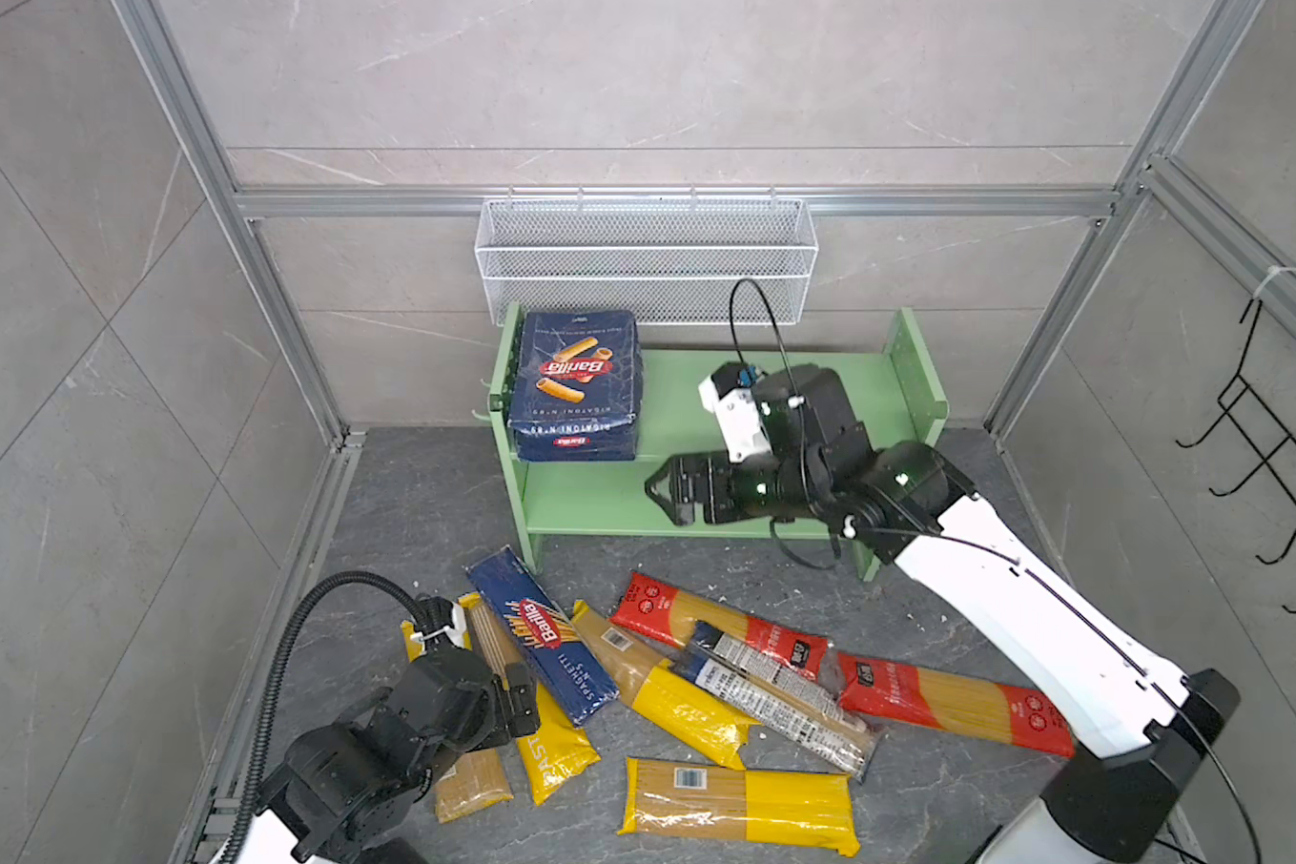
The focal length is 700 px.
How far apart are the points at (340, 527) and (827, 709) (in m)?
0.773
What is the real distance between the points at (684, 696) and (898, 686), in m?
0.277
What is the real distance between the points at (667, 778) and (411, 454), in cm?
69.3
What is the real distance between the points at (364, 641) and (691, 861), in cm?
52.2
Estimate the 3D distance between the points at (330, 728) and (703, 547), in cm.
65.4
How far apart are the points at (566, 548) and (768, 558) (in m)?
0.308
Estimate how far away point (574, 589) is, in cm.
102.1
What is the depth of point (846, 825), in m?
0.793
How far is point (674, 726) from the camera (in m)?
0.876
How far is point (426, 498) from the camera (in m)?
1.138
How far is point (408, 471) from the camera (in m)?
1.167
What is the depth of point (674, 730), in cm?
87.7
